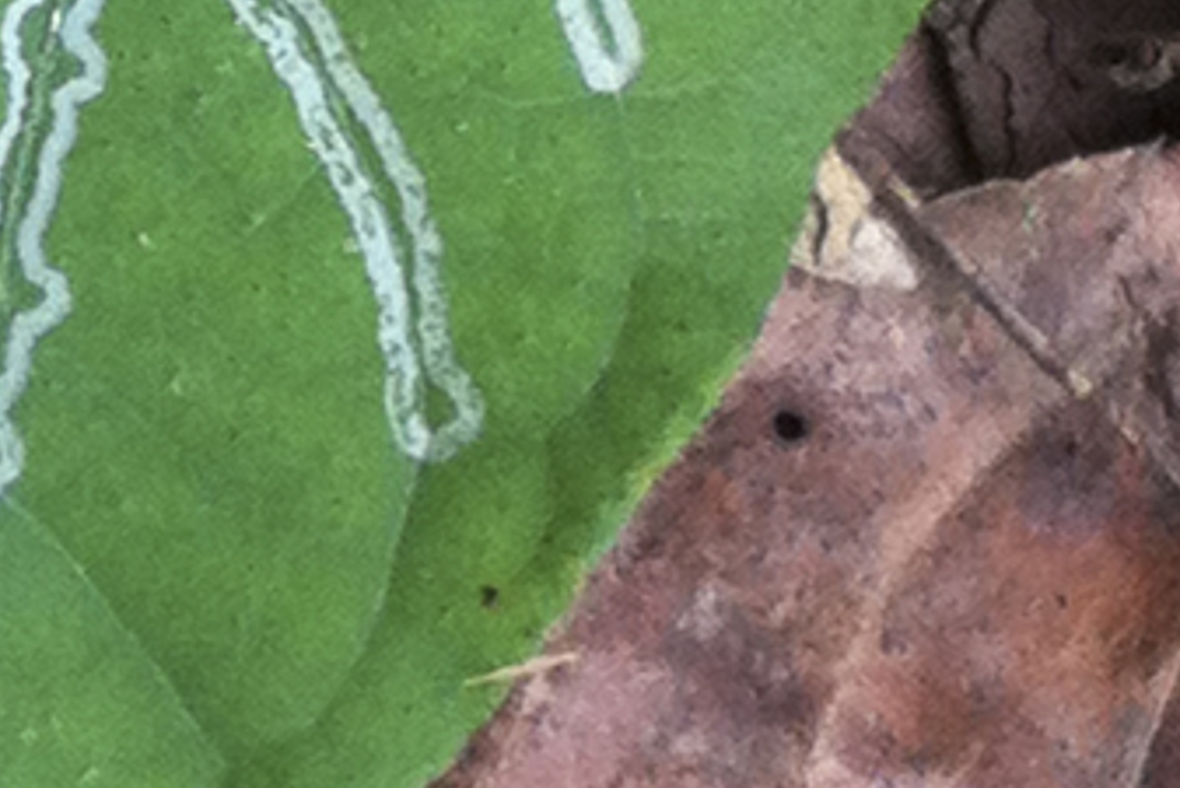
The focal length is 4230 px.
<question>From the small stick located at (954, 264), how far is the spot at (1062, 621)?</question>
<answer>0.013m</answer>
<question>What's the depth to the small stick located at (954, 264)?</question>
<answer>0.153m</answer>
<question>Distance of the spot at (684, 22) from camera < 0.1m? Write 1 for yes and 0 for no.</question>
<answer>0</answer>
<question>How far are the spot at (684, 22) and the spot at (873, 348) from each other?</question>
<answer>0.023m</answer>
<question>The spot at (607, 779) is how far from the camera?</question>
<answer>0.149m</answer>
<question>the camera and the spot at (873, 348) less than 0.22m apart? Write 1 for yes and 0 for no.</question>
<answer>1</answer>
